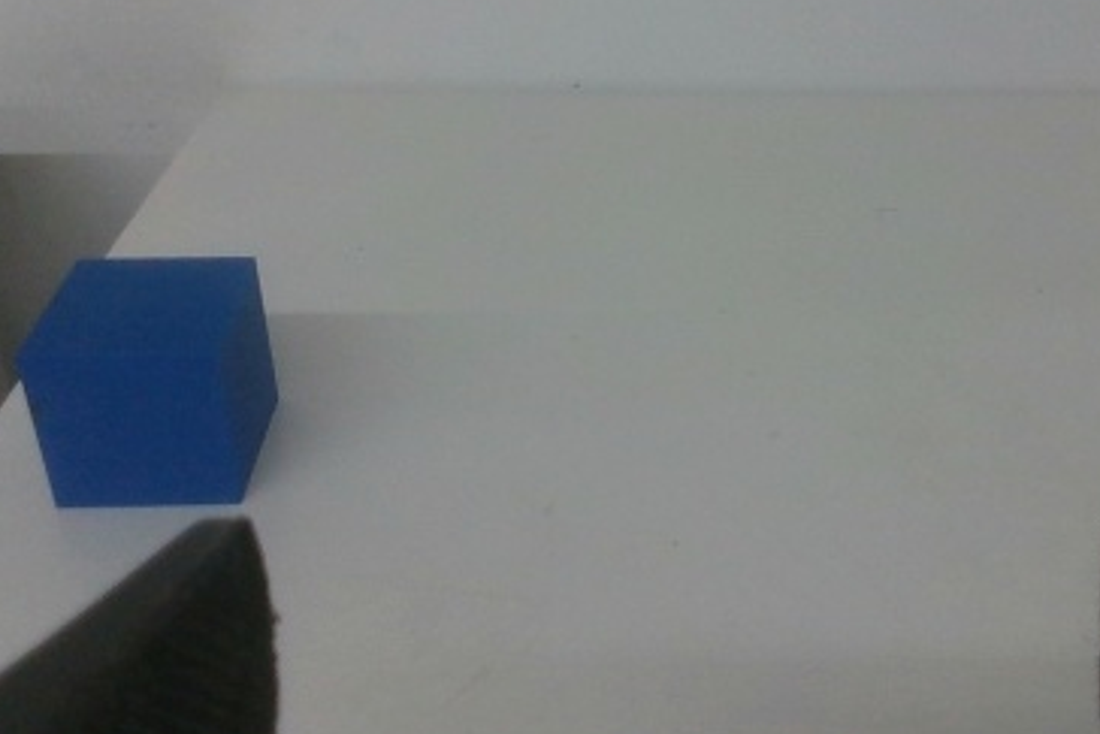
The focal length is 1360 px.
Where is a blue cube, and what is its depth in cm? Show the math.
Position in the image: (149, 348)
Opposite edges: (145, 262), (151, 504)
Span in pixels = sqrt((151 - 145)^2 + (504 - 262)^2) = 242 px
Actual span: about 6.9 cm
Distance = focal length * actual span / span in pixels = 1360 * 6.9 / 242 = 38.8 cm
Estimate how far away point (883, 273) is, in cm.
49.8
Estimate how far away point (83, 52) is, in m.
0.643
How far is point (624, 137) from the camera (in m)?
0.606
